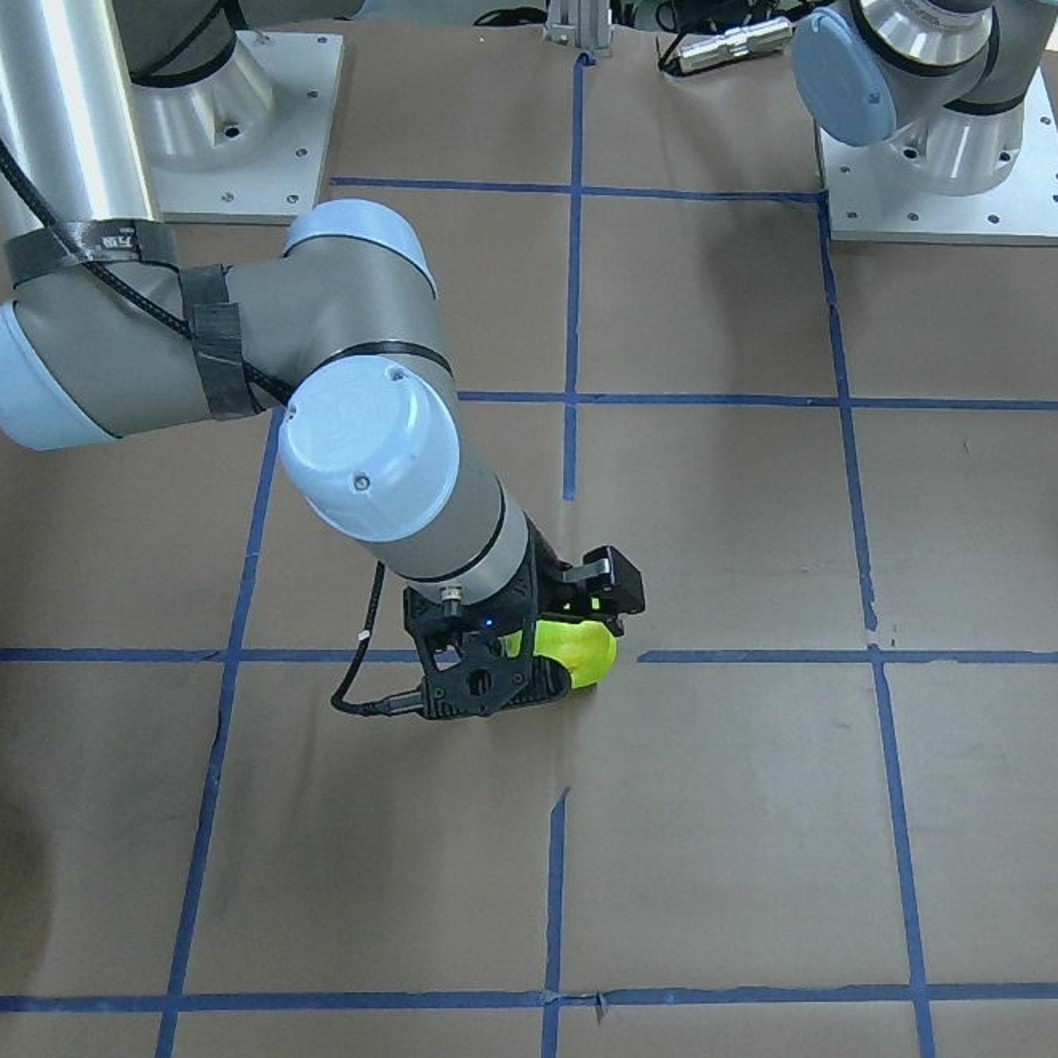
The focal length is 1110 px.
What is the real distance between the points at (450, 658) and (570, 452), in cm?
20.5
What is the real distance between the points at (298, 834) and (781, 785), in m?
0.34
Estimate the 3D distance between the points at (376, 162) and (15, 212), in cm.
59.3
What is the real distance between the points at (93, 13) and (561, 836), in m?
0.57
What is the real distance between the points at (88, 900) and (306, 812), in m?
0.15
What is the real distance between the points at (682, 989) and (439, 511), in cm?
40.3
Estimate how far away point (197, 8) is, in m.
0.94
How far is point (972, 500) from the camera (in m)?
0.94
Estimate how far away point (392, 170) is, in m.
1.09
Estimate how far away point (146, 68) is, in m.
0.97
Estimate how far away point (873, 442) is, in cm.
96.0
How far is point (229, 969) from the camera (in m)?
0.73
